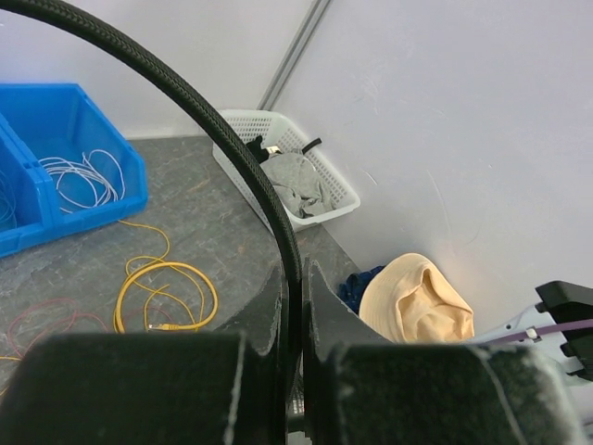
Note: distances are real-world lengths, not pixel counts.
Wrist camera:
Measured point to point, the point at (372, 217) and the point at (431, 290) are 25.0 centimeters apart.
Measured point to point, the point at (440, 274) and the point at (397, 396) are 74.5 centimeters apart.
Measured point to point, the point at (12, 273) and the point at (188, 142) are 48.2 centimeters apart.
In camera coordinates, the point at (440, 274) has a depth of 72.1 centimeters.
The distance from the camera to the point at (12, 273) comes out to 48.6 centimeters.
Looking through the camera, the point at (188, 142) is about 87.1 centimeters away.
